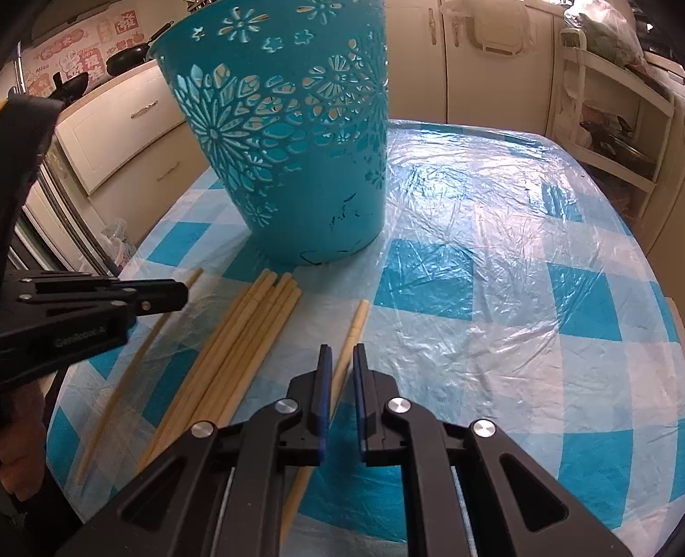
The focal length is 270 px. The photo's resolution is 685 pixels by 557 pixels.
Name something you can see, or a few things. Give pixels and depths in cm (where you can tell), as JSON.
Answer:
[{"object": "white shelf rack", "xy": [609, 123]}, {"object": "tall teal cut-out bucket", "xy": [299, 146], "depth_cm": 10.9}]

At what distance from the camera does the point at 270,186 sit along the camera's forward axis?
0.411 feet

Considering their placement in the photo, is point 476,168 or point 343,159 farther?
point 476,168

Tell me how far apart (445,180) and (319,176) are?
0.464 ft

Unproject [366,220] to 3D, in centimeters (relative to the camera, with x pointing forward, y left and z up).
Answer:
(16.3, -1.5, 3.5)

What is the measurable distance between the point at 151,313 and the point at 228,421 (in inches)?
2.95

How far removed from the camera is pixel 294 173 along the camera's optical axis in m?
0.12

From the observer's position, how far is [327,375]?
9.7cm

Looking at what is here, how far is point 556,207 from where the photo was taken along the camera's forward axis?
176 millimetres

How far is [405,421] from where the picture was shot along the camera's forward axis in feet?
0.23

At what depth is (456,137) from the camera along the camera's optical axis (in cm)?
27.2

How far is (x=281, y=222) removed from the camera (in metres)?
0.14

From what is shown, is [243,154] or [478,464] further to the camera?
[243,154]

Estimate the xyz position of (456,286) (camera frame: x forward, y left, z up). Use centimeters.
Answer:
(14.6, -6.5, -0.4)

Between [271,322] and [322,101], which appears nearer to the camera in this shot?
[322,101]

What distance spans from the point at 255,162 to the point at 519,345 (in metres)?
0.16

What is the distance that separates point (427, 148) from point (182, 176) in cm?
123.2

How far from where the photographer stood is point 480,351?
0.388 feet
